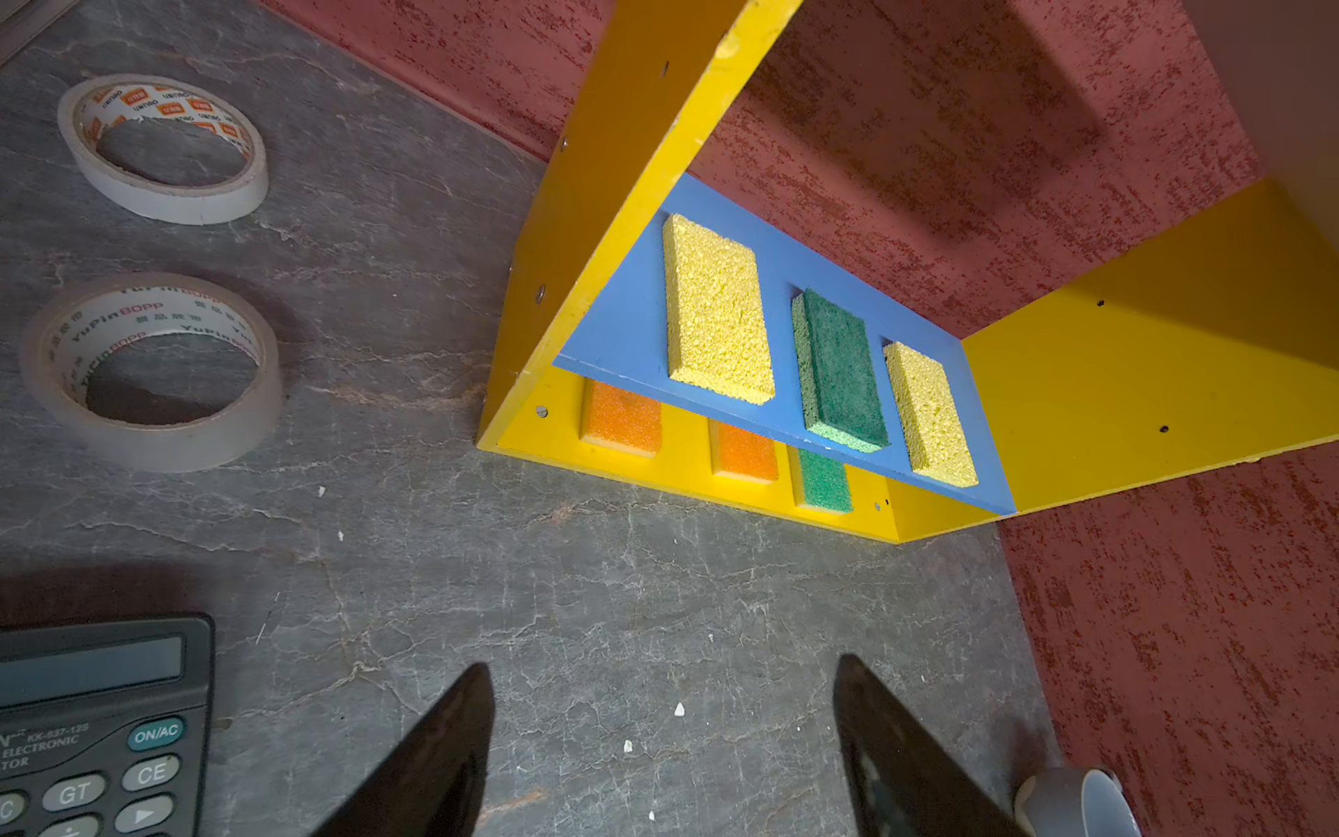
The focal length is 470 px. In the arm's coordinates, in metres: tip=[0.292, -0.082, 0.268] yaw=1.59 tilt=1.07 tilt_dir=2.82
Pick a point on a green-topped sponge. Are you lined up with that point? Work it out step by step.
Green-topped sponge: at (844, 411)
Spot straight below the gripper: (433, 696)
Offset right in the picture ≈ 0.216 m
Offset up in the picture ≈ 0.168 m
Picture right, in the arm's axes = (cos(yaw), sin(yaw)) = (cos(1.59), sin(1.59)) = (-0.019, 1.000)
Picture up, in the arm's axes = (-sin(yaw), cos(yaw)) = (-1.000, -0.019)
Move = offset right × picture right + offset up × picture up = 0.216 × (-0.019, 1.000) + 0.168 × (-1.000, -0.019) = (-0.172, 0.213) m
Goal = tip + move = (0.292, -0.082) + (-0.172, 0.213) = (0.120, 0.131) m
Length of the move = √((-0.172)² + 0.213²) = 0.274 m
Lined up (within 0.02 m)? 0.274 ≥ 0.02, so no
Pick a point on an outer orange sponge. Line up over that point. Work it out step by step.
Outer orange sponge: at (621, 416)
Spot straight below the gripper: (433, 696)
Offset right in the picture ≈ 0.101 m
Offset up in the picture ≈ 0.192 m
Picture right, in the arm's axes = (cos(yaw), sin(yaw)) = (cos(1.59), sin(1.59)) = (-0.019, 1.000)
Picture up, in the arm's axes = (-sin(yaw), cos(yaw)) = (-1.000, -0.019)
Move = offset right × picture right + offset up × picture up = 0.101 × (-0.019, 1.000) + 0.192 × (-1.000, -0.019) = (-0.194, 0.097) m
Goal = tip + move = (0.292, -0.082) + (-0.194, 0.097) = (0.098, 0.015) m
Length of the move = √((-0.194)² + 0.097²) = 0.217 m
Lined up already (within 0.02 m)? 0.217 ≥ 0.02, so no
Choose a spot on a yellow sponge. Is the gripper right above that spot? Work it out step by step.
Yellow sponge: at (718, 329)
Spot straight below the gripper: (433, 696)
Offset right in the picture ≈ 0.105 m
Offset up in the picture ≈ 0.194 m
Picture right, in the arm's axes = (cos(yaw), sin(yaw)) = (cos(1.59), sin(1.59)) = (-0.019, 1.000)
Picture up, in the arm's axes = (-sin(yaw), cos(yaw)) = (-1.000, -0.019)
Move = offset right × picture right + offset up × picture up = 0.105 × (-0.019, 1.000) + 0.194 × (-1.000, -0.019) = (-0.196, 0.101) m
Goal = tip + move = (0.292, -0.082) + (-0.196, 0.101) = (0.096, 0.019) m
Length of the move = √((-0.196)² + 0.101²) = 0.220 m
Lined up (within 0.02 m)? 0.220 ≥ 0.02, so no
